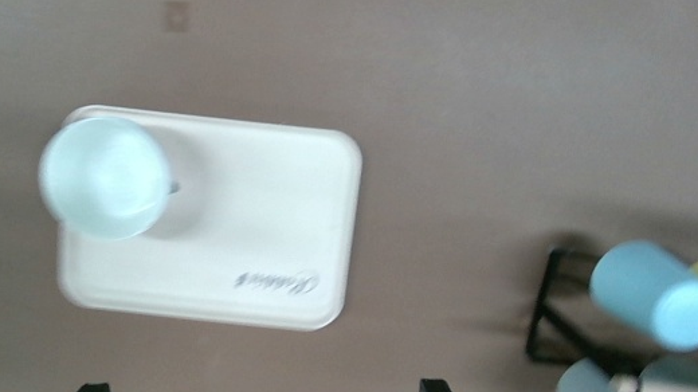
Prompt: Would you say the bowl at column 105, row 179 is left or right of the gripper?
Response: For alignment with the bowl at column 105, row 179, the direction of travel is left.

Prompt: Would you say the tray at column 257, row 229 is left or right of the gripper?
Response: For alignment with the tray at column 257, row 229, the direction of travel is left.

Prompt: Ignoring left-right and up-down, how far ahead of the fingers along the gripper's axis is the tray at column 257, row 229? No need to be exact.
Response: The forward distance from the fingertips along the approach axis to the tray at column 257, row 229 is 40 centimetres.

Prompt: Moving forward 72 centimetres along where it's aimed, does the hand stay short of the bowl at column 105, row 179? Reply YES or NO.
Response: NO

